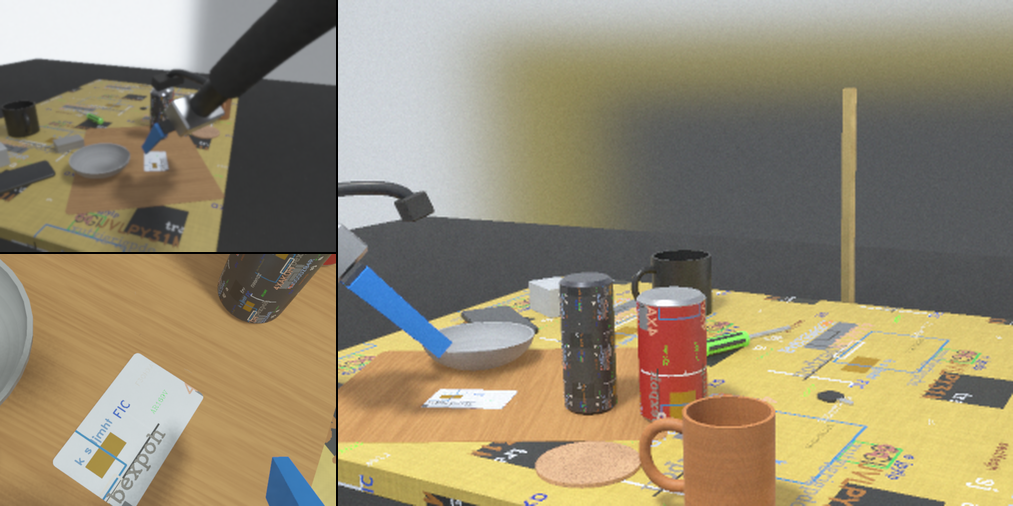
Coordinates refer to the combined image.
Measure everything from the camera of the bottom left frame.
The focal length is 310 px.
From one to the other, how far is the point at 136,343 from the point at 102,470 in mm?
84

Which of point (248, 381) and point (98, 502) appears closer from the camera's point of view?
point (98, 502)

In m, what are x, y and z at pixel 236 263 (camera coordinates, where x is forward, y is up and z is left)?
(0.191, 0.072, -0.042)

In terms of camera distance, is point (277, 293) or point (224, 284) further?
point (224, 284)

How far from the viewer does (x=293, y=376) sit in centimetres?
21.7

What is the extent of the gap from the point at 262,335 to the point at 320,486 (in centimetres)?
10.8

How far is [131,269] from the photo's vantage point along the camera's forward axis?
23.1 cm

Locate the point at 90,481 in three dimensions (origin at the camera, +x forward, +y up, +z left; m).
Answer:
(0.178, -0.058, 0.044)

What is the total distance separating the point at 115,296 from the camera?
0.222 metres

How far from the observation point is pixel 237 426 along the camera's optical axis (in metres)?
0.200

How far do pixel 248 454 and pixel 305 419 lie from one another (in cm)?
4.7

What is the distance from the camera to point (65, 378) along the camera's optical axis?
0.648 feet

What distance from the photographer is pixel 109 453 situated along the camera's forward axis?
18.4 cm

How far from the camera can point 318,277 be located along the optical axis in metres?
0.250

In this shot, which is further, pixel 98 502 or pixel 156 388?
pixel 156 388

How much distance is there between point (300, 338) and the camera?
0.749 feet

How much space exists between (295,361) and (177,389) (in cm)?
9.0
